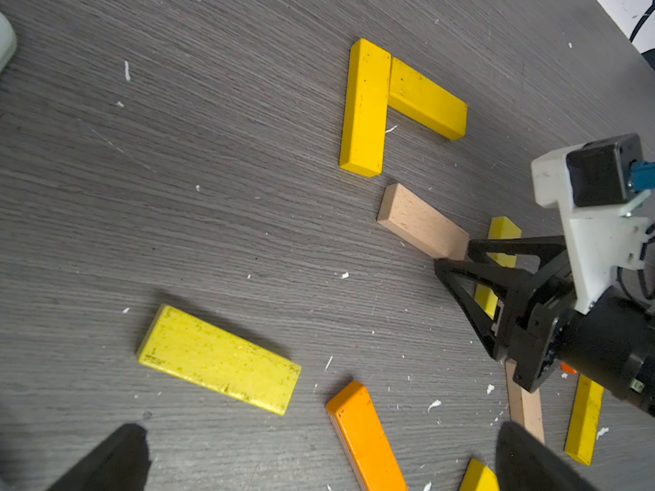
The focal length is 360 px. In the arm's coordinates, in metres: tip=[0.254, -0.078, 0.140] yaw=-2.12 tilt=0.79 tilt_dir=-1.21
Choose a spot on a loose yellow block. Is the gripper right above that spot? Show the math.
Loose yellow block: at (220, 360)
Spot straight below the gripper: (201, 370)
Offset right in the image ≈ 0.010 m
Offset up in the image ≈ 0.004 m
Image right, in the arm's axes = (cos(yaw), sin(yaw)) = (cos(-2.12), sin(-2.12)) = (-0.522, -0.853)
Image up, in the arm's axes = (-sin(yaw), cos(yaw)) = (0.853, -0.522)
Move = offset right · image right + offset up · image up = 0.010 · (-0.522, -0.853) + 0.004 · (0.853, -0.522) = (-0.002, -0.011) m
Goal = tip + move = (0.254, -0.078) + (-0.002, -0.011) = (0.252, -0.089) m
Distance to move = √((-0.002)² + (-0.011)²) = 0.011 m
Lined up (within 0.02 m)? 0.011 < 0.02, so yes
